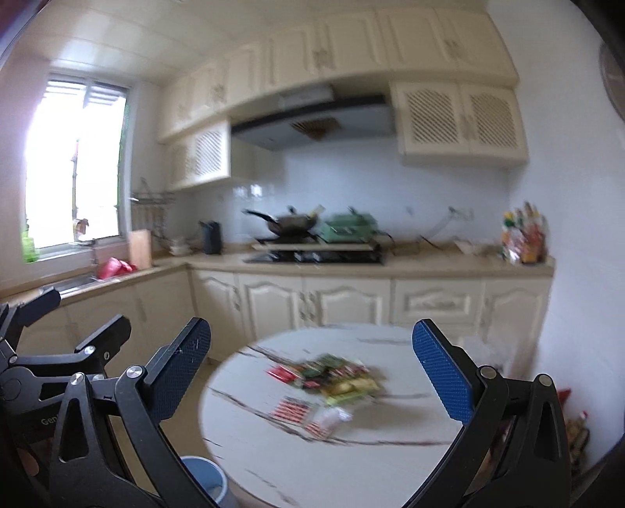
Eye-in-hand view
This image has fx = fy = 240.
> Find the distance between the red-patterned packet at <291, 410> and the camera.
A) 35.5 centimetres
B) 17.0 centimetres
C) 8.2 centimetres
A
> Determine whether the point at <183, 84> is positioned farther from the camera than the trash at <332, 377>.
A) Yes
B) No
A
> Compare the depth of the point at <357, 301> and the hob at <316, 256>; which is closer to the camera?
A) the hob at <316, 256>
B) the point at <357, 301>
B
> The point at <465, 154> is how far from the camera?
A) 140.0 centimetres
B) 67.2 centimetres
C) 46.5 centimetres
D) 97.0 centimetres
D
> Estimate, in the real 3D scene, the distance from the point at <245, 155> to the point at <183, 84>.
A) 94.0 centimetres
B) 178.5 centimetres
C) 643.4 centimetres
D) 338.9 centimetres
A
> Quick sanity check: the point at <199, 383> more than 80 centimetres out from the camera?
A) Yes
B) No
A
